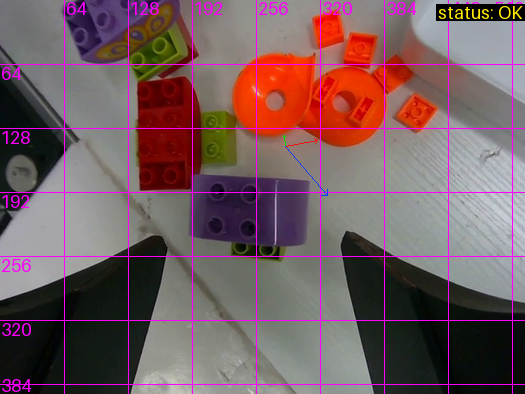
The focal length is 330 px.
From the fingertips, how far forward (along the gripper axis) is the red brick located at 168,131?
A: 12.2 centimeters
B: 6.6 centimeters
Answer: B
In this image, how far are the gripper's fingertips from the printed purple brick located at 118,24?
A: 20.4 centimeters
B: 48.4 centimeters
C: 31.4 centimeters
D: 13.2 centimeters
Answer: D
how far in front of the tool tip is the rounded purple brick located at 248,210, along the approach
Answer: 1.2 centimeters
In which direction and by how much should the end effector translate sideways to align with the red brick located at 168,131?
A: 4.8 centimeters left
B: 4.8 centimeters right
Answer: A
